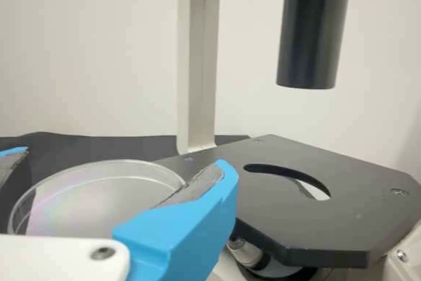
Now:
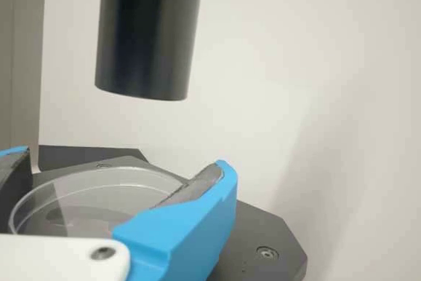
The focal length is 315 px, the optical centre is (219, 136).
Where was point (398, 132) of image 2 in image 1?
out of view
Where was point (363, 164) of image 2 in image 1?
out of view
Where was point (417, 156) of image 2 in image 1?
out of view
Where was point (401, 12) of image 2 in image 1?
out of view
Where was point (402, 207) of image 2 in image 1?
out of view
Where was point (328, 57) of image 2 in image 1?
out of view
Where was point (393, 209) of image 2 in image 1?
out of view
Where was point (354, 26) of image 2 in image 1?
out of view
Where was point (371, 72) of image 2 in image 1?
out of view
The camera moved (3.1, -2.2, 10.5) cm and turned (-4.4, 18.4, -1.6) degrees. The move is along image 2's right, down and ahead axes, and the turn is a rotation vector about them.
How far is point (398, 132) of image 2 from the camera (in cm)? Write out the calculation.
In image 1: out of view, so can't triangulate
Depth by eye ≈ 36.4 cm
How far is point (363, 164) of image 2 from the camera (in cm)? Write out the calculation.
In image 1: out of view, so can't triangulate
Depth by eye ≈ 39.3 cm
